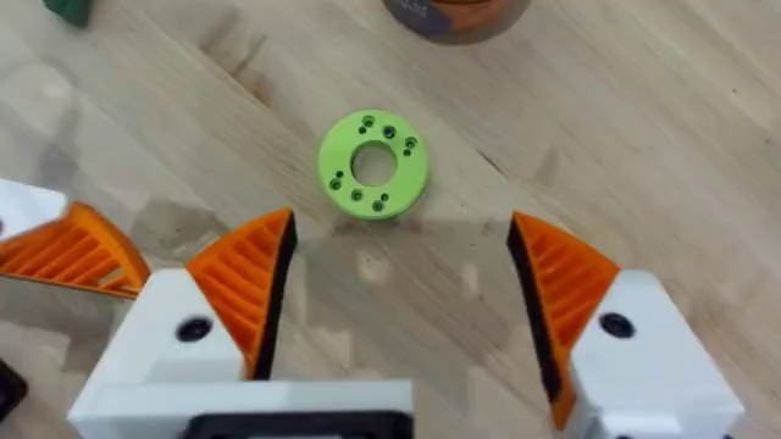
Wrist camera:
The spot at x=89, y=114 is zero inches above the table.
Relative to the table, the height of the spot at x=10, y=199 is seven inches.
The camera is fifteen inches above the table.
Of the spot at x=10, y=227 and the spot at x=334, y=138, the spot at x=10, y=227 is higher.
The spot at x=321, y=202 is zero inches above the table.
